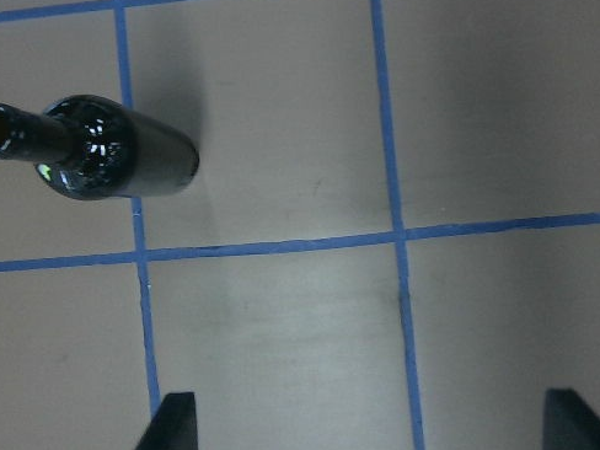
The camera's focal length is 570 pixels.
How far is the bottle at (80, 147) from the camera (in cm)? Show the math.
Physical size ≈ 6.7 cm
Edges: (60, 192), (102, 99)
Size in pixels = √((102 − 60)² + (192 − 99)²) = 102 px
Depth = focal length × physical size / size in pixels = 570 × 6.7 / 102 = 37.4 cm
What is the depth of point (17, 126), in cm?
28.7
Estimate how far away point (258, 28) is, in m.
0.522
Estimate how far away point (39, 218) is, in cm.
53.9
